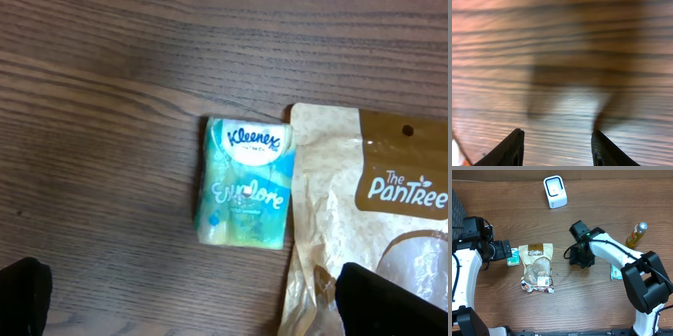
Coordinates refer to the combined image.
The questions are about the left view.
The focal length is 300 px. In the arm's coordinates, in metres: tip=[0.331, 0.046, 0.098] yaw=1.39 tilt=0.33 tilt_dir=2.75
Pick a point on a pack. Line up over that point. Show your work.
Pack: at (246, 182)
Going straight down, the gripper lands at: (177, 199)
Error right in the image ≈ 0.038 m
Error up in the image ≈ 0.016 m
Image right, in the arm's axes = (cos(yaw), sin(yaw)) = (cos(1.39), sin(1.39)) = (0.180, 0.984)
Image up, in the arm's axes = (-sin(yaw), cos(yaw)) = (-0.984, 0.180)
Move = error right × image right + error up × image up = 0.038 × (0.180, 0.984) + 0.016 × (-0.984, 0.180) = (-0.009, 0.040) m
New position = tip + move = (0.331, 0.046) + (-0.009, 0.040) = (0.322, 0.086) m
Distance to move = √((-0.009)² + 0.040²) = 0.041 m
Lined up before moving (within 0.02 m)? 0.041 ≥ 0.02, so no
